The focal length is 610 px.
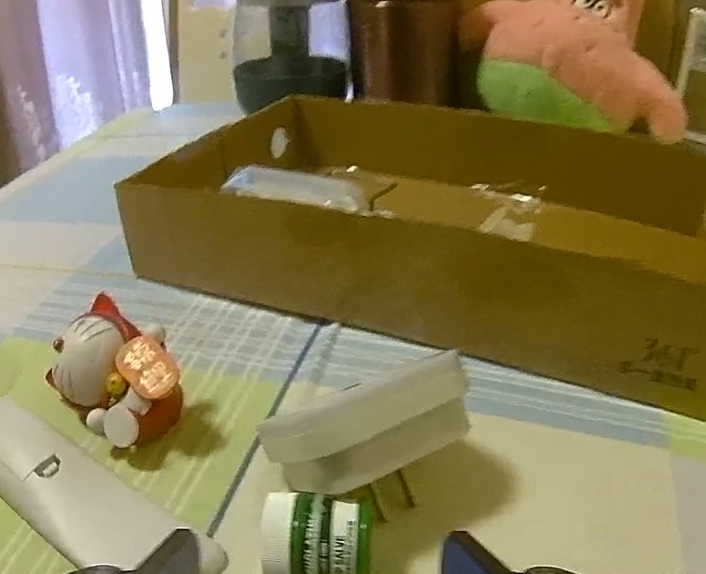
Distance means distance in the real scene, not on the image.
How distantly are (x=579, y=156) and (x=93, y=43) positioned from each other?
1.599m

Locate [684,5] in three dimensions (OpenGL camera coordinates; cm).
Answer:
(34.7, 31.2, -53.8)

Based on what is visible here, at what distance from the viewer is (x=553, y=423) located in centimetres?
24.7

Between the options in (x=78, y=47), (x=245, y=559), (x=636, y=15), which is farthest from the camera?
(x=78, y=47)

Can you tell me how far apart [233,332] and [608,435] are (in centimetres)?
19.0

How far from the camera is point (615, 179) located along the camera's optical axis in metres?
0.415

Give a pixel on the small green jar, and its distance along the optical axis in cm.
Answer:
(316,540), 16.7 cm

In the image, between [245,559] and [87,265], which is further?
[87,265]

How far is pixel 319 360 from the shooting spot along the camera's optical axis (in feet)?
0.948

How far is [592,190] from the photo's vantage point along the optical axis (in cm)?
42.6

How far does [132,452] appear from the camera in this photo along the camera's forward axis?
23.8 cm

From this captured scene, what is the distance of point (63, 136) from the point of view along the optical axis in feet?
5.820

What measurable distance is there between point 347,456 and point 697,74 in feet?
1.903

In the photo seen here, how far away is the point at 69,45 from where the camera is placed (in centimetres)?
160.1

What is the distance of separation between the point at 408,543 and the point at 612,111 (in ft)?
1.499

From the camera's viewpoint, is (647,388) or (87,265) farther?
(87,265)

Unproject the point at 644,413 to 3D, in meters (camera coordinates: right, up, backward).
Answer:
(0.130, -0.051, -0.249)

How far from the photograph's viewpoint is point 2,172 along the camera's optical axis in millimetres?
1916
